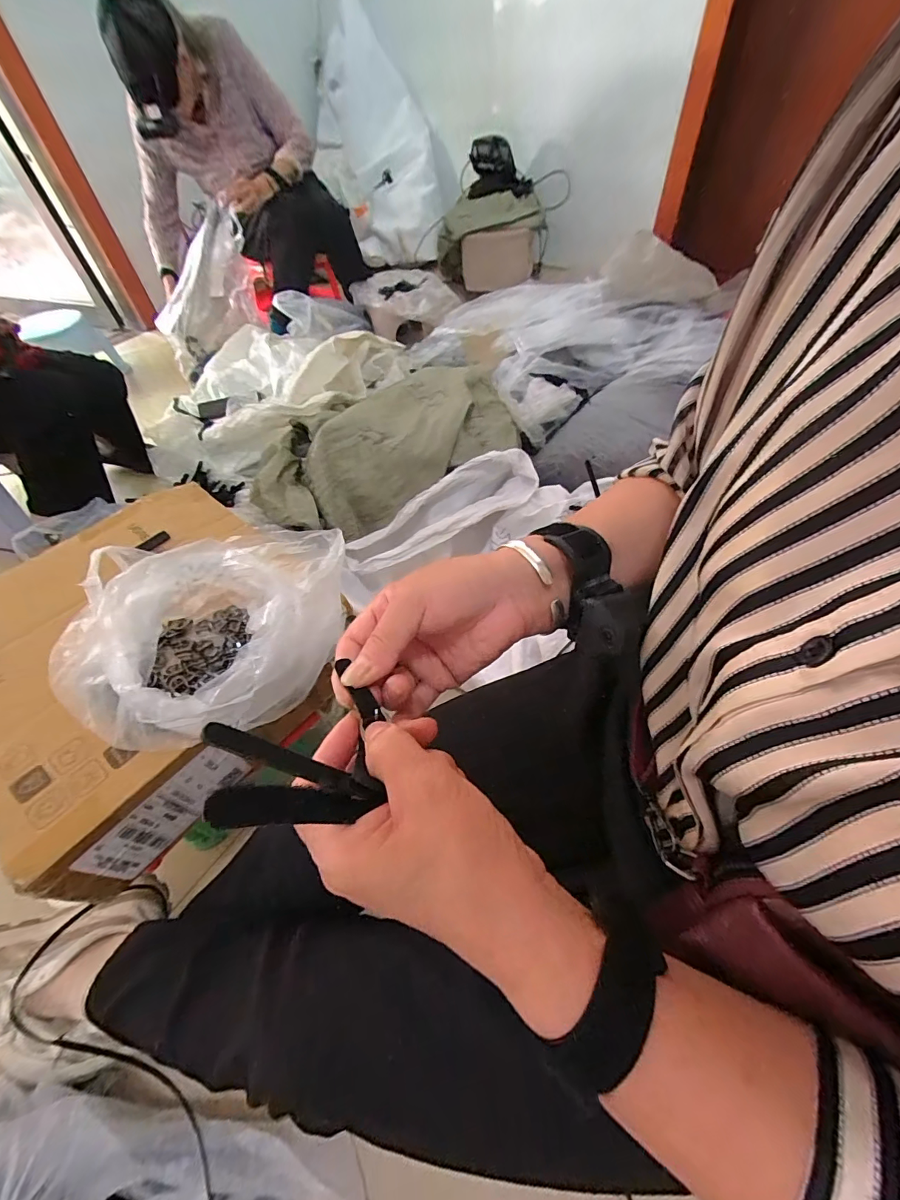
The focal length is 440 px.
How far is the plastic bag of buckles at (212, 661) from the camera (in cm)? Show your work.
Edges: (55, 644), (338, 642)
True span ≈ 28.9 cm
Span in the image = sqrt((338 - 55)^2 + (644 - 642)^2) = 283 px
Distance from the camera = focal length * true span / span in the image = 440 * 28.9 / 283 = 44.9 cm
